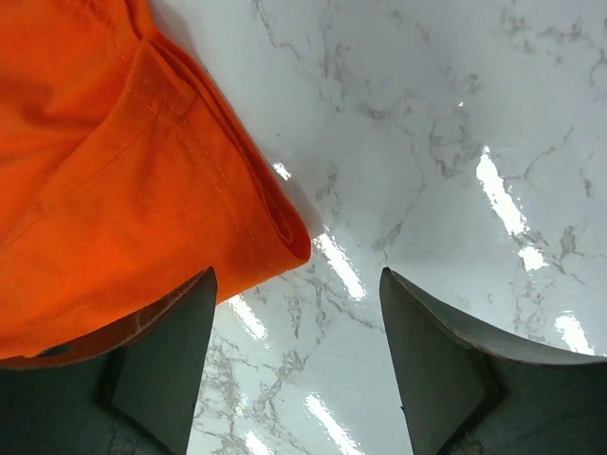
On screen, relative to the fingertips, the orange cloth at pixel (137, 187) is higher.
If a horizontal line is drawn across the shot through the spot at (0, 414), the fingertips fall above it.
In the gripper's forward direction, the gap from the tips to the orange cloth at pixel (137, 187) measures 0.05 meters.
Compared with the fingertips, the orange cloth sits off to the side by 0.07 meters to the left.
